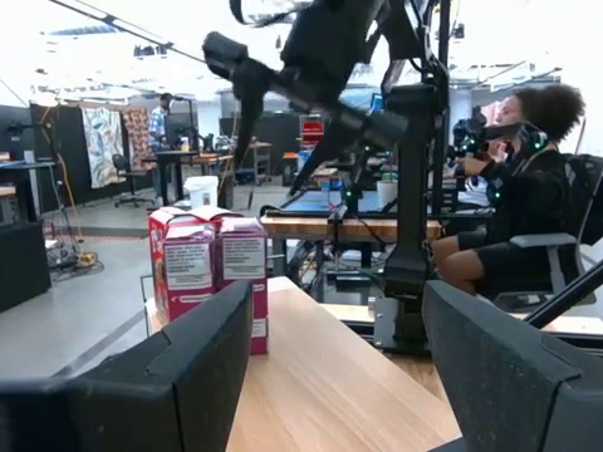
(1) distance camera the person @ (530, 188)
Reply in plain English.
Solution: About 1.75 meters from the camera.
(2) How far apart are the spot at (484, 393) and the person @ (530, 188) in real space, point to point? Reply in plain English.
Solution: roughly 1.95 meters
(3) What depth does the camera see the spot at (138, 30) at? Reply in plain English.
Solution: Approximately 4.96 meters.
